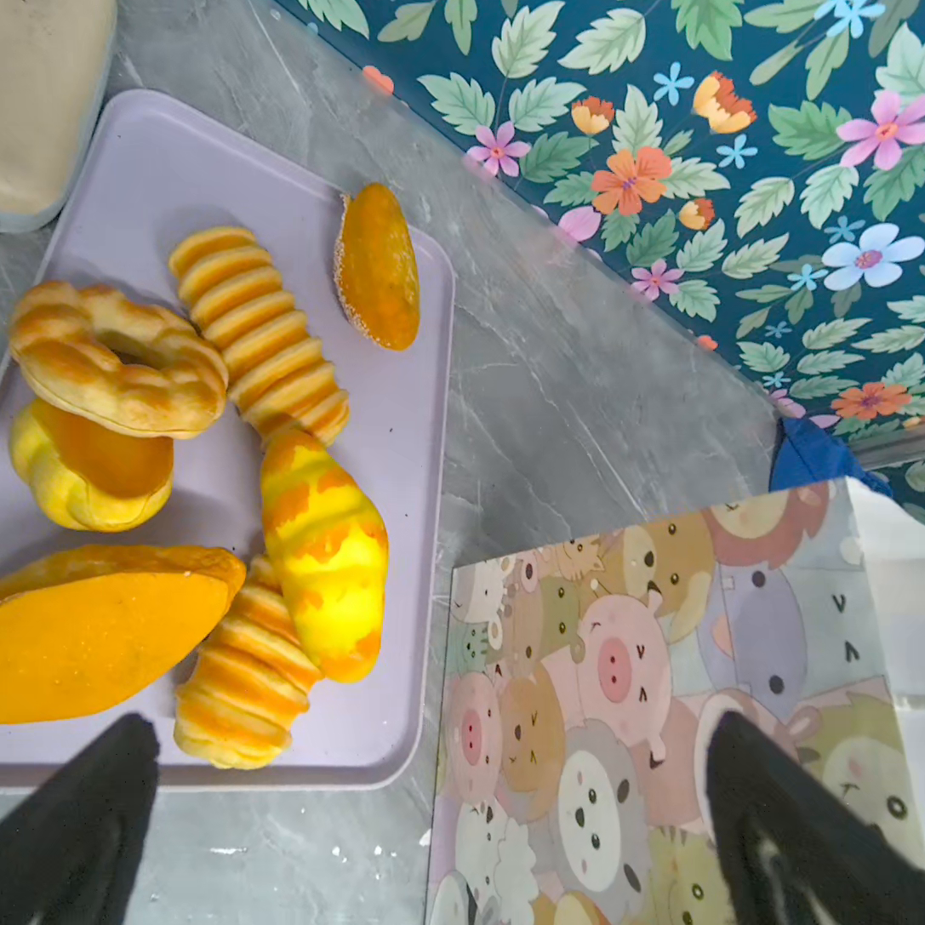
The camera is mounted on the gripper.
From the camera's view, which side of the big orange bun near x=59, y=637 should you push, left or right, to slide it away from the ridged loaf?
right
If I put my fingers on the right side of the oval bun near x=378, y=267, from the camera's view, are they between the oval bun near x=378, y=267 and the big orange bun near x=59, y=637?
no
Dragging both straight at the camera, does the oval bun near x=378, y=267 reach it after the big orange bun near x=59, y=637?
yes
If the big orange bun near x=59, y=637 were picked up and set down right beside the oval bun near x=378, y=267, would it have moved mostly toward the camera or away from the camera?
away from the camera
